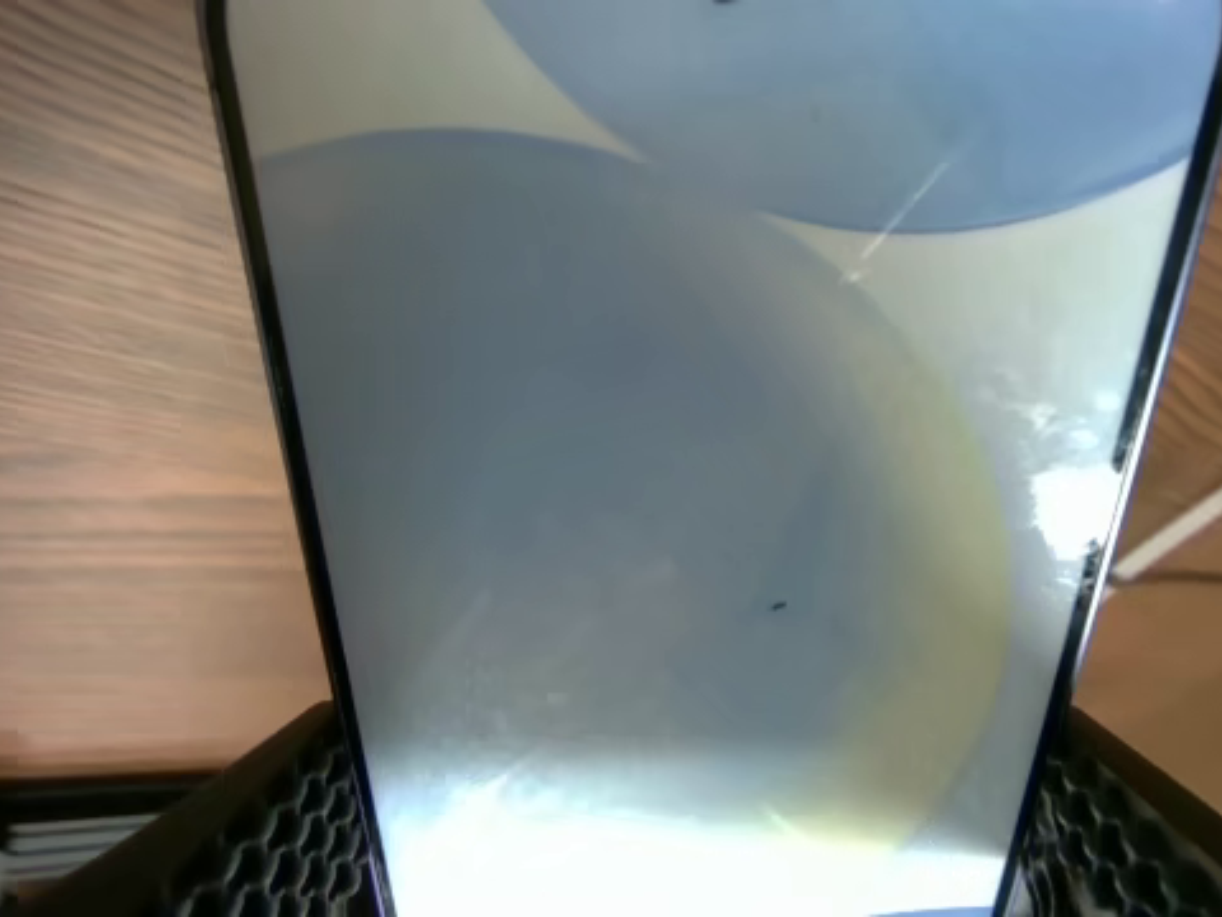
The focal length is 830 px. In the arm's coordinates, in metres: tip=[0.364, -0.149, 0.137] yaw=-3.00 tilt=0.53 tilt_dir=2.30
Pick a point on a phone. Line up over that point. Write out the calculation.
Phone: pixel (716, 263)
Spot straight below the gripper: (662, 753)
Offset right in the picture ~ 0.010 m
Offset up in the picture ~ 0.054 m
Picture right, in the arm's axes = (cos(yaw), sin(yaw)) = (cos(-3.00), sin(-3.00)) = (-0.990, -0.141)
Picture up, in the arm's axes = (-sin(yaw), cos(yaw)) = (0.141, -0.990)
Move = offset right * picture right + offset up * picture up = 0.010 * (-0.990, -0.141) + 0.054 * (0.141, -0.990) = (-0.002, -0.055) m
Goal = tip + move = (0.364, -0.149) + (-0.002, -0.055) = (0.362, -0.204) m
Distance to move = sqrt((-0.002)**2 + (-0.055)**2) = 0.055 m
Already lined up (within 0.02 m)? 0.055 >= 0.02, so no
